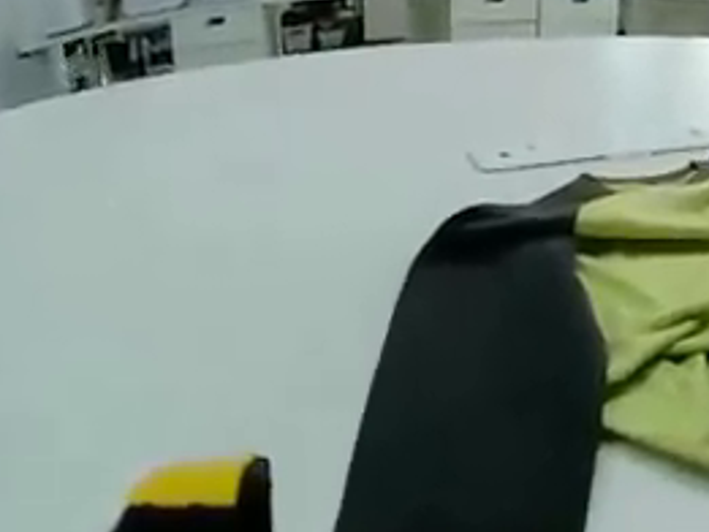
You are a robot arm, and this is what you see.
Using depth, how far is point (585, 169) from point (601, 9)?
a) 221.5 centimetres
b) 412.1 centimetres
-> a)
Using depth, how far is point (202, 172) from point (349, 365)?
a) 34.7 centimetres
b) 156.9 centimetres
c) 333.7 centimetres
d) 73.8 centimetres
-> a)
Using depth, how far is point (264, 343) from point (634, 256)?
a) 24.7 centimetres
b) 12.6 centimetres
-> a)
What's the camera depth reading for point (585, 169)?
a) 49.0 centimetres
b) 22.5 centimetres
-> a)
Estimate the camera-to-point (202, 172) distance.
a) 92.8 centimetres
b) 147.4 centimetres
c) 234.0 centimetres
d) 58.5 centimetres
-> d)
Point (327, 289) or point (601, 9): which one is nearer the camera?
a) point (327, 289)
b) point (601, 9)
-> a)
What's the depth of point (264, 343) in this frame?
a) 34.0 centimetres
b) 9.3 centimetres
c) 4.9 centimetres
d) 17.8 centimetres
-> a)
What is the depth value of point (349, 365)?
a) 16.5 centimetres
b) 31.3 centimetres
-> b)
